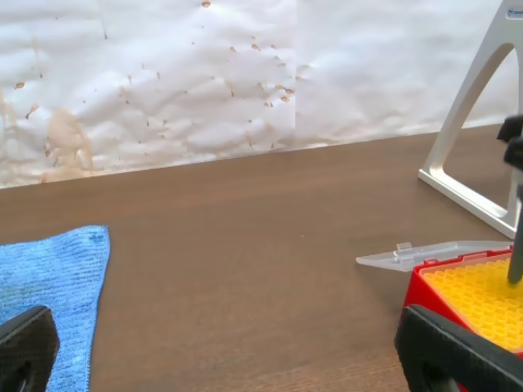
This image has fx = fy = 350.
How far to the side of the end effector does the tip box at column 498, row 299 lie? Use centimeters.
right: 19.1 centimetres
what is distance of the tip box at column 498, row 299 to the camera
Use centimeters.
roughly 24.8 centimetres
